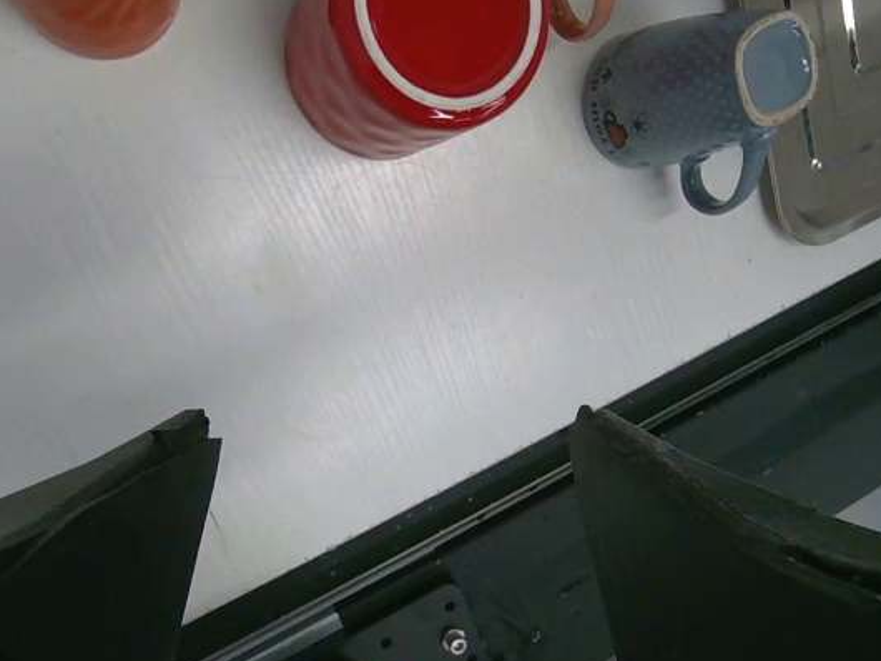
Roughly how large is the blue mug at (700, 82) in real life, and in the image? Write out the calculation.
True span ≈ 7.7 cm
Edges: (651, 164), (742, 12)
Apparent span = sqrt((742 - 651)^2 + (164 - 12)^2) = 177 px
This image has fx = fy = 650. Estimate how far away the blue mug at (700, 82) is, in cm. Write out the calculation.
Depth = focal length * true span / apparent span = 650 * 7.7 / 177 = 28.3 cm
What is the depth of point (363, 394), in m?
0.327
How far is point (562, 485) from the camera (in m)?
0.384
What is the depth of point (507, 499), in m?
0.375
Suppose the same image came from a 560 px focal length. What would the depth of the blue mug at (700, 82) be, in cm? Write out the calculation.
Depth = focal length * true span / apparent span = 560 * 7.7 / 177 = 24.4 cm
